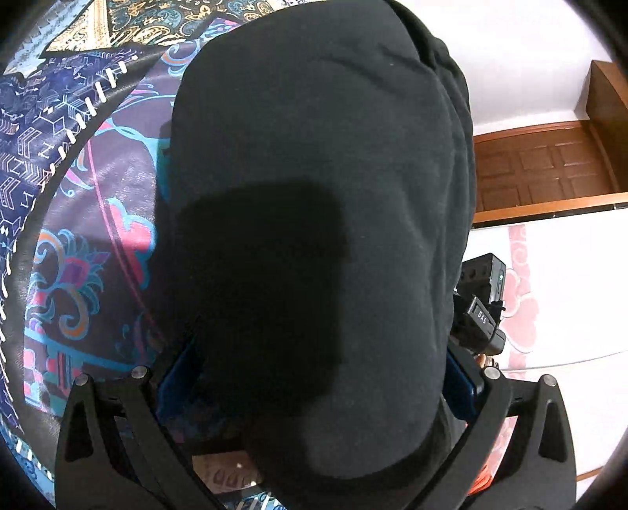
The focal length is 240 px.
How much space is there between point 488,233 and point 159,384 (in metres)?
1.261

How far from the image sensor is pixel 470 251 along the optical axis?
1.006m

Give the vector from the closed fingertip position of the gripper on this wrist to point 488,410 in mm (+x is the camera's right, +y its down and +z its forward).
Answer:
(54, 15, -83)

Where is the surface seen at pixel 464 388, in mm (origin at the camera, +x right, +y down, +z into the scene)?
(53, 48, 63)

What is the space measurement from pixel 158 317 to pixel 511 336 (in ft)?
4.282

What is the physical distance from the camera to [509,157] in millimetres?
1283

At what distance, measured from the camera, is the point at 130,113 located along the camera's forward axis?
0.247 ft

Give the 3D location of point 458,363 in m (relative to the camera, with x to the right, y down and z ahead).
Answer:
(0.055, 0.042, 0.073)

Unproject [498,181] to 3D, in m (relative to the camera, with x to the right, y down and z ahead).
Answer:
(1.364, -0.527, 1.349)

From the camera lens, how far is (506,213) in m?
0.838

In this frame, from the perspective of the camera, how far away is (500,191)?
133.8 cm

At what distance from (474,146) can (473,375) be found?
2078 millimetres

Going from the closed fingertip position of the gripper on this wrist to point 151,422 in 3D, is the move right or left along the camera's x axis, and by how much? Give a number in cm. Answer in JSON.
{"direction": "left", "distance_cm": 4.7}

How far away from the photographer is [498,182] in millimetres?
1352

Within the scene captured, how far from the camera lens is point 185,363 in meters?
0.077

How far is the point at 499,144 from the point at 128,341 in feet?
7.115

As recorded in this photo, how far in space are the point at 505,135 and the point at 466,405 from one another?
2.141 meters

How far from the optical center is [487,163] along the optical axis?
1411 mm

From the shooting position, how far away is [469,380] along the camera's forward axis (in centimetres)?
6.3
